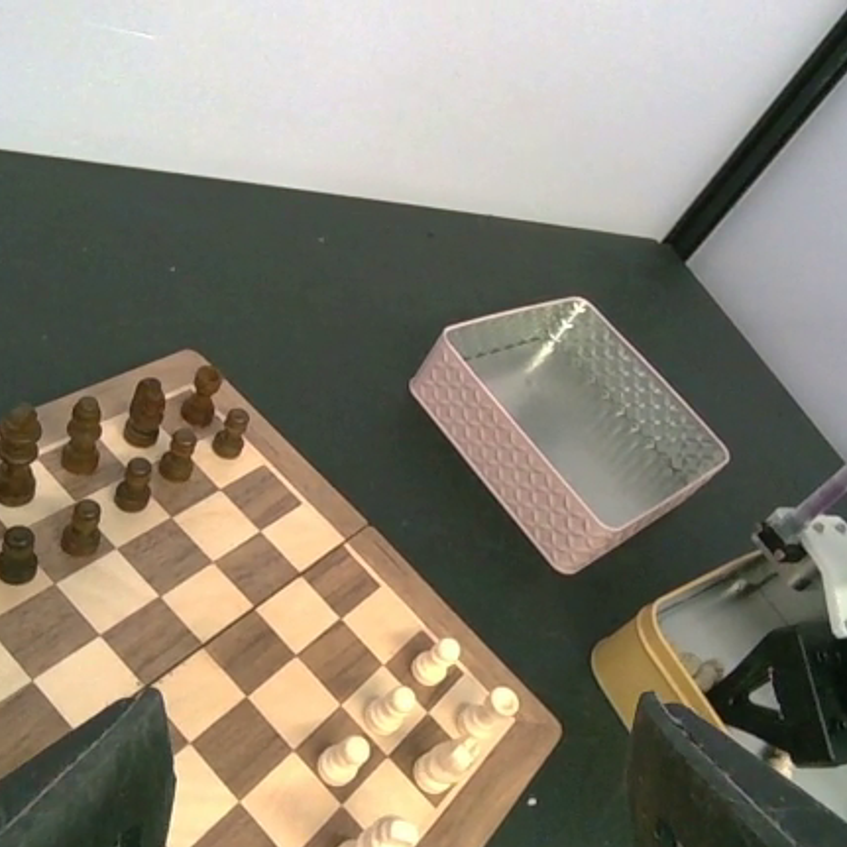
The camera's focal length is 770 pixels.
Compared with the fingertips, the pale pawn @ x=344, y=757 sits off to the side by 2.4 centimetres left.
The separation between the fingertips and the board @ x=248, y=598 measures 26.6 centimetres.
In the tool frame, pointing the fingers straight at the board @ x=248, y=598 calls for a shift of 7.2 centimetres left and 13.1 centimetres down.
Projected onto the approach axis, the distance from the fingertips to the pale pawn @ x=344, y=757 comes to 15.2 centimetres.
